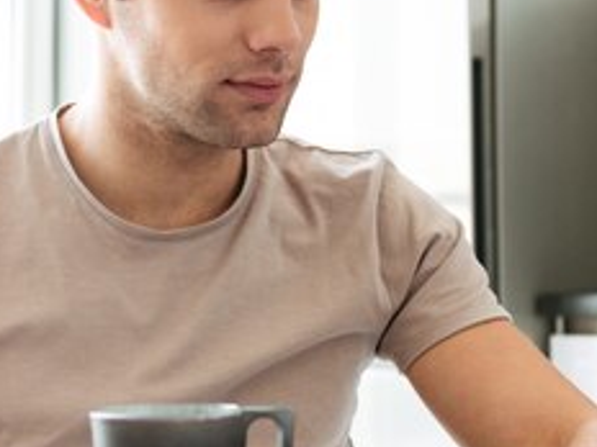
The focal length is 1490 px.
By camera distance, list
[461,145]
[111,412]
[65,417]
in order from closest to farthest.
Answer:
[111,412]
[65,417]
[461,145]

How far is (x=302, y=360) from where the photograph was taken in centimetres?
147

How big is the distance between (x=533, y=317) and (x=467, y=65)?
1.54 ft

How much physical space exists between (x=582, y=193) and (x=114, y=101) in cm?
142

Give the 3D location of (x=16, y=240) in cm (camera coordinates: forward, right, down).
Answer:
(141, -27, 2)

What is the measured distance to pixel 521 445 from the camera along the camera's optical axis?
4.36 feet

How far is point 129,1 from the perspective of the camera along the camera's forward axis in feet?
5.32

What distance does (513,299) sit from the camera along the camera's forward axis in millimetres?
2674

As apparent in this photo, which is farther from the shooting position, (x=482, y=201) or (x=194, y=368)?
(x=482, y=201)

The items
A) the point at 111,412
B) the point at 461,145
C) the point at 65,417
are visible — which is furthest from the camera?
the point at 461,145

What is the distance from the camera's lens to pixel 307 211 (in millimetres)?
1537

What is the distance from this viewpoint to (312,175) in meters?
1.57

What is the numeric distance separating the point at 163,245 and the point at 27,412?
0.70ft

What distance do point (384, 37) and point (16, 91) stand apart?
0.93 meters

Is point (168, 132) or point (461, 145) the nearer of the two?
point (168, 132)

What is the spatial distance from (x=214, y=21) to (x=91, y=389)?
42 cm

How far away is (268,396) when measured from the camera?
1.44 meters

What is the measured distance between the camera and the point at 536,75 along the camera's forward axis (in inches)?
108

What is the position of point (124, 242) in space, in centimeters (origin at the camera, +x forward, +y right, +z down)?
(143, -17, 2)

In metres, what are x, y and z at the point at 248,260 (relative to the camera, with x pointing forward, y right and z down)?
(1.46, -0.05, 0.04)

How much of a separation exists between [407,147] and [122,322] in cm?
147

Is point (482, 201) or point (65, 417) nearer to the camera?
point (65, 417)

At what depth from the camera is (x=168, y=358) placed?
4.56 ft
